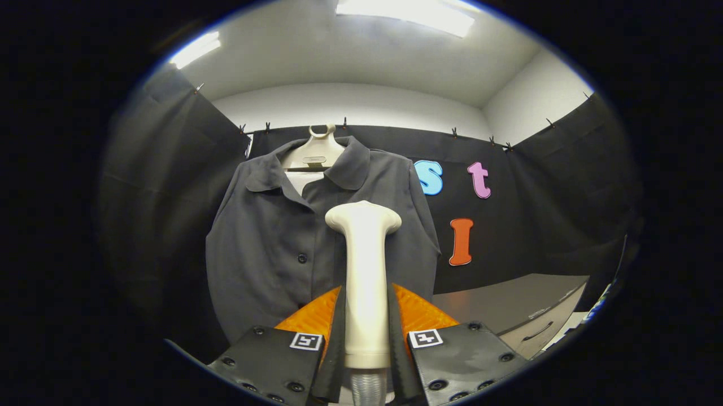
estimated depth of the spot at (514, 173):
43.4 inches.
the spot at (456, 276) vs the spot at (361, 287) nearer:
The spot at (361, 287).
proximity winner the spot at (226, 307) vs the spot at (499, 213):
The spot at (226, 307).
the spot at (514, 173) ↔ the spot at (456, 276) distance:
40.9 inches.
